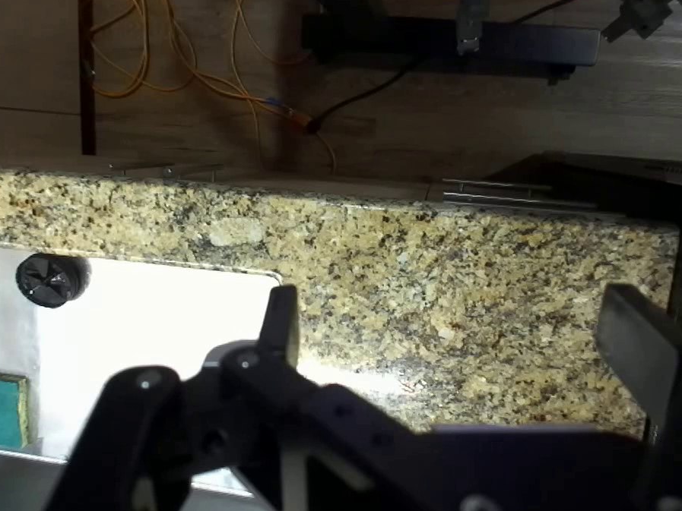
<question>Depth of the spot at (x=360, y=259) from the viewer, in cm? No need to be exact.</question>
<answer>59</answer>
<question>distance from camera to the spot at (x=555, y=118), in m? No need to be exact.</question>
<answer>1.30</answer>
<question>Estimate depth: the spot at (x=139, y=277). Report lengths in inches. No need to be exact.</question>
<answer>26</answer>
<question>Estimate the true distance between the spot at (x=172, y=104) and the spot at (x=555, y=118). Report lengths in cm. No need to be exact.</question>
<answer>97</answer>
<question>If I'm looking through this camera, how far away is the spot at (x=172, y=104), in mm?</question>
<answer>1479</answer>
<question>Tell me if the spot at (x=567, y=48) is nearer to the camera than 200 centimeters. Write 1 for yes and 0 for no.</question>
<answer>1</answer>
